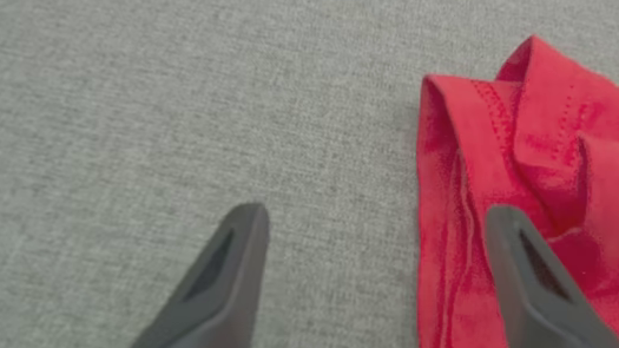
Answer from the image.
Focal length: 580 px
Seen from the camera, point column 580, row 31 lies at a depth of 216mm.
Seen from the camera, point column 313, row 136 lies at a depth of 163mm.
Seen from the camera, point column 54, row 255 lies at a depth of 135mm.
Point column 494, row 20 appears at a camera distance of 212mm.
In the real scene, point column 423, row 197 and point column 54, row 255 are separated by 87mm, point to point.
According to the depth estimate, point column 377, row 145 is 162mm from the camera.
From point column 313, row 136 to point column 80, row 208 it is 60mm.
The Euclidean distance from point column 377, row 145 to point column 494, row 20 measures 86mm.
